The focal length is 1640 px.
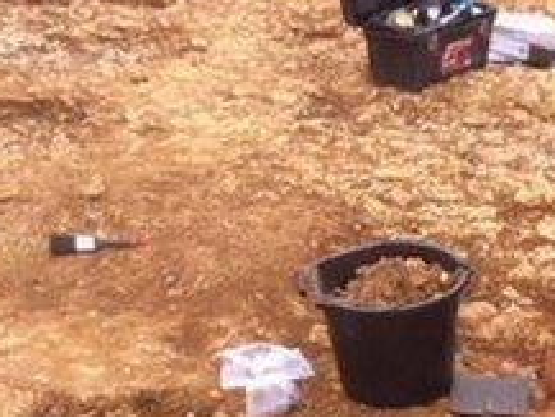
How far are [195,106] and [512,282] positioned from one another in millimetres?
2128

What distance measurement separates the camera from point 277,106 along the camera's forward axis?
7.12 meters

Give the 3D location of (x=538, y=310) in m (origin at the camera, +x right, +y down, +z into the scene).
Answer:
(0.84, 0.33, 5.27)

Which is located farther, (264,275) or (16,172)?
(16,172)

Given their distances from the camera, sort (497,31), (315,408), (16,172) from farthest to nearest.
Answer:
1. (497,31)
2. (16,172)
3. (315,408)

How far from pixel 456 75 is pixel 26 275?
248 centimetres

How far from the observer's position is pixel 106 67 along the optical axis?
24.9ft

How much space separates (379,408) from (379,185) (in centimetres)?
169

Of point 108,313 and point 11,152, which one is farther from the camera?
point 11,152

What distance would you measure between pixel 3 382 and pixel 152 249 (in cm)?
96

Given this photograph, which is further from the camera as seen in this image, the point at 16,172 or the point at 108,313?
the point at 16,172

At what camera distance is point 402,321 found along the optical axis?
4420mm

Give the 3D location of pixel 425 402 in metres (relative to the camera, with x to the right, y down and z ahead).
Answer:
(0.42, 0.55, 4.66)

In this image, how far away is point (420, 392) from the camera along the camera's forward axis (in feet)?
15.2

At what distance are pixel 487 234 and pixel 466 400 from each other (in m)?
1.28

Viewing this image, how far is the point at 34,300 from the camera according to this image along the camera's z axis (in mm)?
5442

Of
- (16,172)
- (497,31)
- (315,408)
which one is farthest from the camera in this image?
(497,31)

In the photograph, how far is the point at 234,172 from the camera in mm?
6322

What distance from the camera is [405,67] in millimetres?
7113

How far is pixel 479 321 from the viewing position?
204 inches

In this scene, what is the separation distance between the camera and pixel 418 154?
6529 mm

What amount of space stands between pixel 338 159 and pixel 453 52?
3.40 feet

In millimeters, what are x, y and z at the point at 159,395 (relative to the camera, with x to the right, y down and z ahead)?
(-341, 543, 4808)
